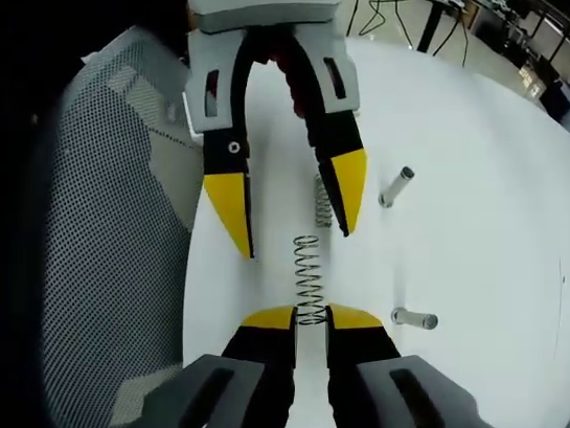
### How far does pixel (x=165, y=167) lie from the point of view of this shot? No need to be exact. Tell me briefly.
The camera is 23 cm from pixel (x=165, y=167).

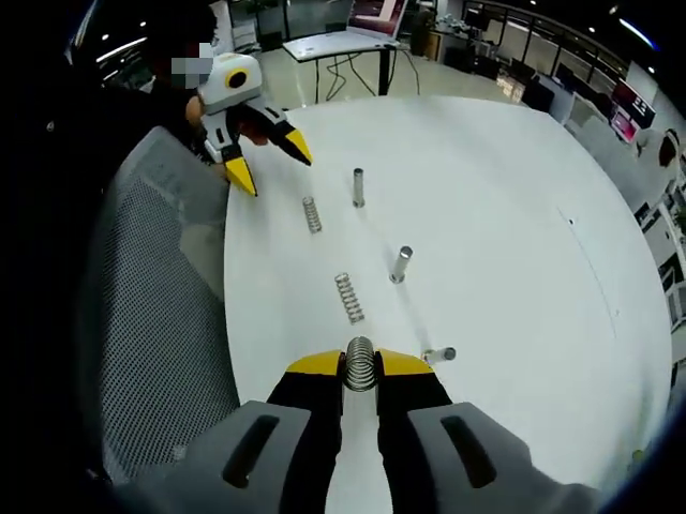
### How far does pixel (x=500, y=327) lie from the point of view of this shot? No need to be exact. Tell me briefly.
The camera is 21 cm from pixel (x=500, y=327).

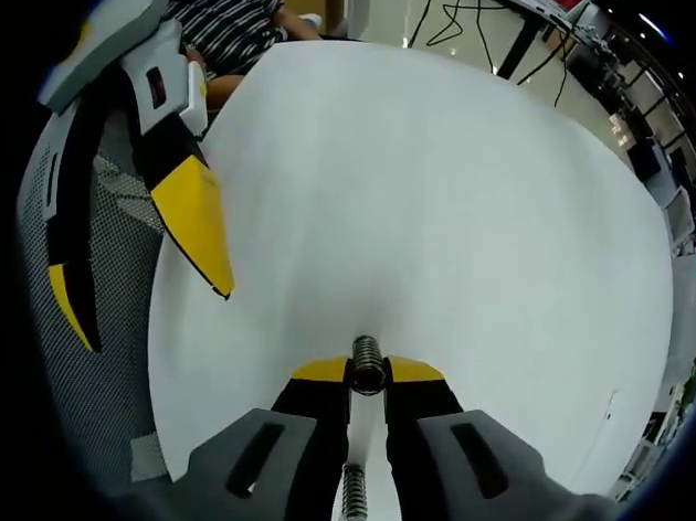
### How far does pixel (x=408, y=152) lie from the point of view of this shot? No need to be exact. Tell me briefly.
The camera is 17 cm from pixel (x=408, y=152).

